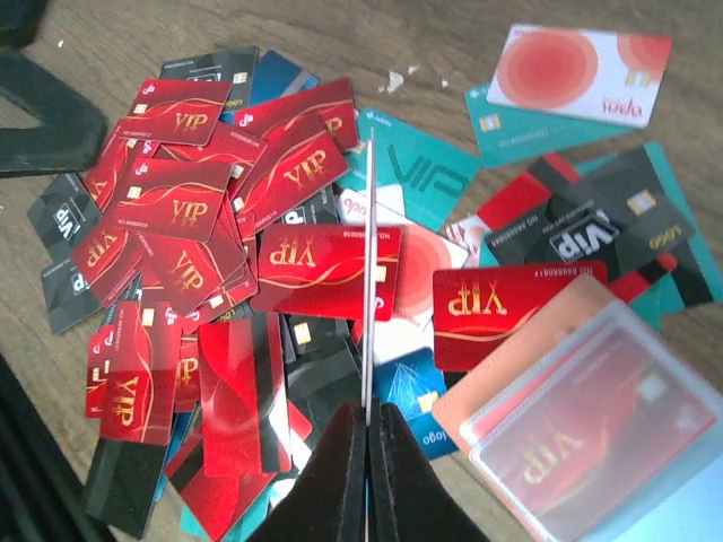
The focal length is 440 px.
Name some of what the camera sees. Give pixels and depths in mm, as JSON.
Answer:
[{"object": "card holder", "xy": [497, 390], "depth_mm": 216}]

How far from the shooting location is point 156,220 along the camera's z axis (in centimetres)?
29.2

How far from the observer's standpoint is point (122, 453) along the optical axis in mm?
273

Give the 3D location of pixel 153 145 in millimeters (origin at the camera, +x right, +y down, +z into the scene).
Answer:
(-151, -92, 320)

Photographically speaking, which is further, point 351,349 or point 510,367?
point 351,349

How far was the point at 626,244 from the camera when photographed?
217 mm

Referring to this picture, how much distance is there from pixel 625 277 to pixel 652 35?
13.8 cm

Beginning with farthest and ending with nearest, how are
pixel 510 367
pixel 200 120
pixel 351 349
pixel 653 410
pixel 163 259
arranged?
pixel 200 120 > pixel 163 259 > pixel 351 349 > pixel 510 367 > pixel 653 410

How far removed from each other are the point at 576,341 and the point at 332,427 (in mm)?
156

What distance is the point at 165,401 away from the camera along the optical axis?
0.263 metres

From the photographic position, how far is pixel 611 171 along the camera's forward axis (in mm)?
228

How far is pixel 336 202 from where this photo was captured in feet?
0.886

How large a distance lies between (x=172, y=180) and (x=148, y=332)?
10.3 centimetres

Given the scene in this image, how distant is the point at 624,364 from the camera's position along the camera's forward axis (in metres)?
0.190

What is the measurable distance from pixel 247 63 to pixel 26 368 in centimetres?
27.3

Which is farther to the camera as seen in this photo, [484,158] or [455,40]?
[455,40]

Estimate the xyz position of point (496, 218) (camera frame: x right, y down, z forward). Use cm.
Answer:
(7.5, -2.9, 24.0)

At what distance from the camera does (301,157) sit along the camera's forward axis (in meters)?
0.277
